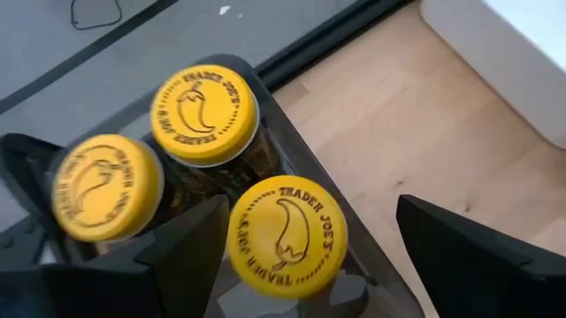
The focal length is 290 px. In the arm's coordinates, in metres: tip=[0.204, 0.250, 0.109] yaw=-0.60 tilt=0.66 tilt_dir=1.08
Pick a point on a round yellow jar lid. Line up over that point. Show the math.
Round yellow jar lid: at (205, 115)
Spot straight below the gripper: (311, 213)
Offset right in the picture: about -0.045 m
Offset up in the picture: about 0.043 m
Picture right, in the arm's axes = (cos(yaw), sin(yaw)) = (cos(-0.60), sin(-0.60)) = (0.825, -0.565)
Picture up, in the arm's axes = (-sin(yaw), cos(yaw)) = (0.565, 0.825)
Move = offset right * picture right + offset up * picture up = -0.045 * (0.825, -0.565) + 0.043 * (0.565, 0.825) = (-0.013, 0.061) m
New position = tip + move = (0.204, 0.250) + (-0.013, 0.061) = (0.191, 0.311) m
Length of the move = sqrt((-0.013)^2 + 0.061^2) = 0.062 m
Lined up before moving (within 0.02 m)? 0.062 >= 0.02, so no
